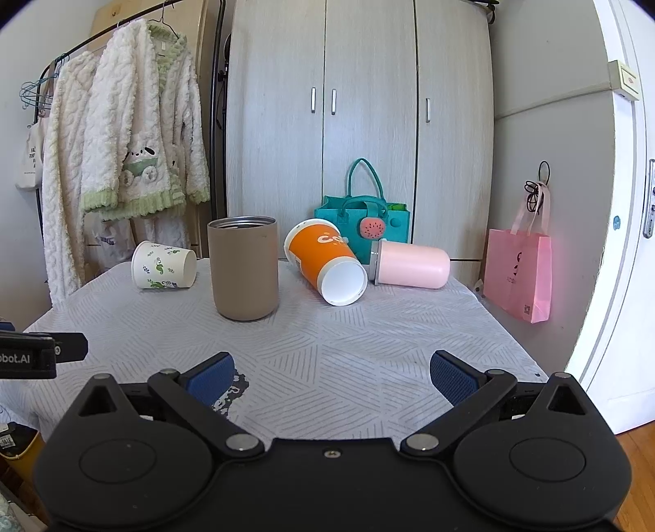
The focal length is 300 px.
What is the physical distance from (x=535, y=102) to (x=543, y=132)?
12.6 centimetres

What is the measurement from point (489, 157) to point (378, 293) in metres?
1.024

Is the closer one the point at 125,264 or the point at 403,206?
the point at 125,264

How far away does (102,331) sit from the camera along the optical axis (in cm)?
26.8

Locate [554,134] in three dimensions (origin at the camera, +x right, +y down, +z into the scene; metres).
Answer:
(0.693, -0.464, 0.669)

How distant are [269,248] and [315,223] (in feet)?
0.486

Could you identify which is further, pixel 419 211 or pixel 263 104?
pixel 419 211

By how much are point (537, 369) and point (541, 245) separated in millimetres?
642

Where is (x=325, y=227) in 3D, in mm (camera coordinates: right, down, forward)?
(-7, -79, 421)

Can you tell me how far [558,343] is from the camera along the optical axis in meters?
0.689

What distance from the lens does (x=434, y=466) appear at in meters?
0.046

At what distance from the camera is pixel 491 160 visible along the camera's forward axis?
1.052 meters

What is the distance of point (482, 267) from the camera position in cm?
119.4

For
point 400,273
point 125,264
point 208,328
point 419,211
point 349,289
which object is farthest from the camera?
point 419,211

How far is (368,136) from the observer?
3.261 ft

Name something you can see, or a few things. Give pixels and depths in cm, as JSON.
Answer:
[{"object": "pink tumbler", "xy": [409, 264], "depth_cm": 40.3}, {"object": "wardrobe", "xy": [360, 123], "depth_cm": 97.3}, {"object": "grey patterned cloth", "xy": [347, 340], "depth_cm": 29.0}, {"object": "pink bag", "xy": [517, 274], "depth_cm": 83.0}, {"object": "brown tumbler", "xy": [244, 268], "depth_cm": 29.1}, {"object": "teal bag", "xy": [362, 221], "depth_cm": 88.2}]

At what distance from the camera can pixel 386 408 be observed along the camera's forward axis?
0.666 ft

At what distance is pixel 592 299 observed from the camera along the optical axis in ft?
1.851
